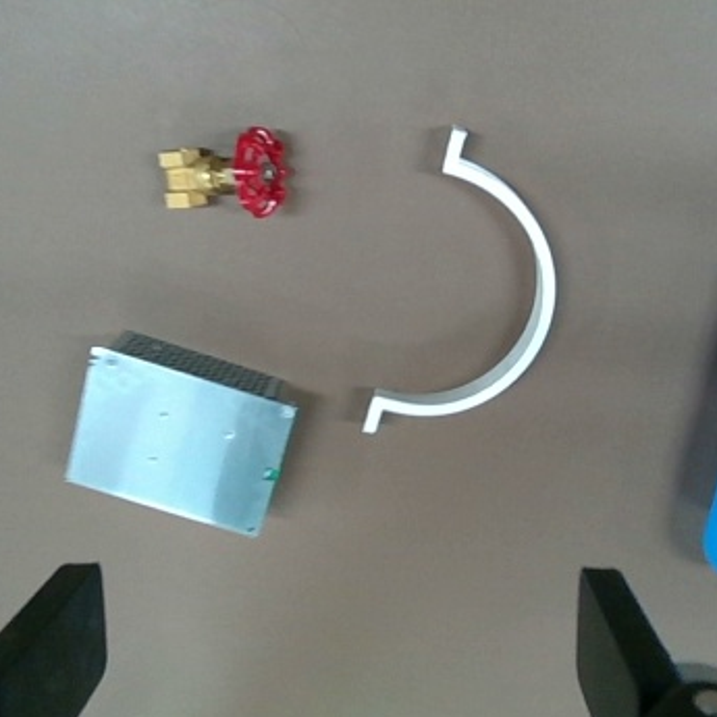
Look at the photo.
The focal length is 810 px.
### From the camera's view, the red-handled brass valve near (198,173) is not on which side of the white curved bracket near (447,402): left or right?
Right

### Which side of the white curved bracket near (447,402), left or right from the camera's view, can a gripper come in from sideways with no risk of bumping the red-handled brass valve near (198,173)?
Right

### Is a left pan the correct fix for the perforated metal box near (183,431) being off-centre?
Yes

